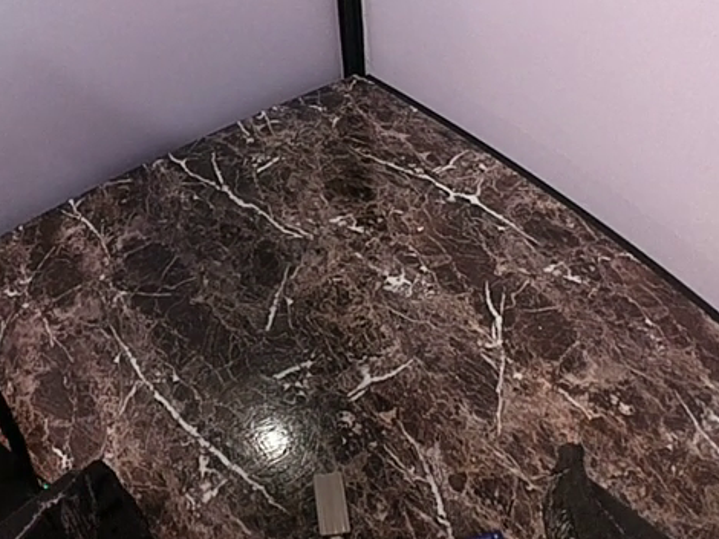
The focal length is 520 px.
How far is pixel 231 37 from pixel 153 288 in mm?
416

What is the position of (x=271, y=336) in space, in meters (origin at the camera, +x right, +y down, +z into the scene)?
(-0.085, 0.065, 0.505)

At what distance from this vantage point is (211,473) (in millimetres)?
410

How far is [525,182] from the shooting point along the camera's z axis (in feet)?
2.121

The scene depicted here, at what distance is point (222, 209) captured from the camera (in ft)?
2.083

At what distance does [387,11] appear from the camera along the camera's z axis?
2.505 ft

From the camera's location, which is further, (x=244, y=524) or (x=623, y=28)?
(x=623, y=28)

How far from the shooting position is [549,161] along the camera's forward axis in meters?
0.647

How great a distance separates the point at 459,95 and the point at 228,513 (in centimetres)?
62.3

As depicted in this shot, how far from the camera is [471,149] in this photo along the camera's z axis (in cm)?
69.7

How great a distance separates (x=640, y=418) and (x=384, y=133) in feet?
1.641

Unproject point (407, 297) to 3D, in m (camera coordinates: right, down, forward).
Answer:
(0.049, 0.029, 0.531)

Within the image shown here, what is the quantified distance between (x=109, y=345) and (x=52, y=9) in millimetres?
437

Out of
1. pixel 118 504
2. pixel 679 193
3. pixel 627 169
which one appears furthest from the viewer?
pixel 627 169

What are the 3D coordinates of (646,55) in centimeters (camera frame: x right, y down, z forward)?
(30.2, -21.4, 45.8)

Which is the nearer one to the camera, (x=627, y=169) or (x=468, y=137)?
(x=627, y=169)

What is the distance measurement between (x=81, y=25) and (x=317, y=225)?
419 mm

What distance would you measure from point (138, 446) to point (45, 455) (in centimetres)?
9.9

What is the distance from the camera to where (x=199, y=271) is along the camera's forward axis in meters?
0.564

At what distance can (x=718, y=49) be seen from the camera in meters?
0.387

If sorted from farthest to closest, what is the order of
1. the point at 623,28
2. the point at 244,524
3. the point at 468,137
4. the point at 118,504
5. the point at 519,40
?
the point at 468,137, the point at 519,40, the point at 623,28, the point at 244,524, the point at 118,504

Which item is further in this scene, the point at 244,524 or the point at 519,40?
the point at 519,40

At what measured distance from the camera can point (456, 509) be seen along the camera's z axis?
0.386m
